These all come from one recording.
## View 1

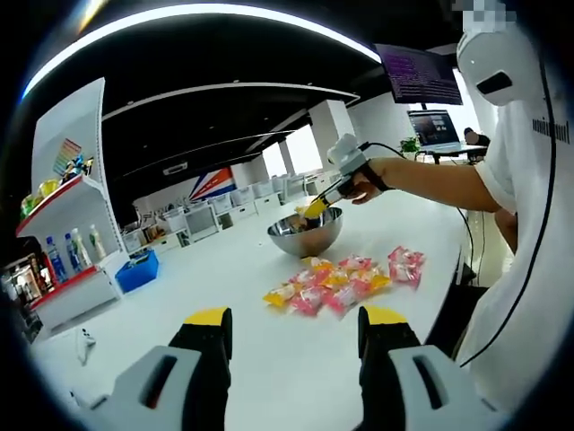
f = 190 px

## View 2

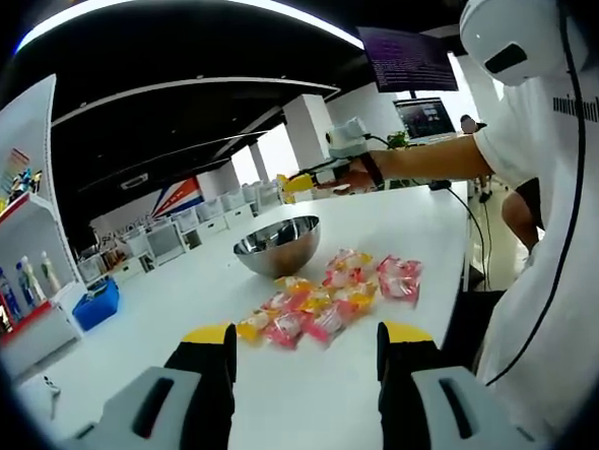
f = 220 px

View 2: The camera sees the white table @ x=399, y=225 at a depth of 50.2cm.
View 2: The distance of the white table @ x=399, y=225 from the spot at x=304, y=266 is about 26.2cm.
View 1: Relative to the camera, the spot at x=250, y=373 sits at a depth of 17.7cm.
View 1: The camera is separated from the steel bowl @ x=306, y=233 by 39.4cm.
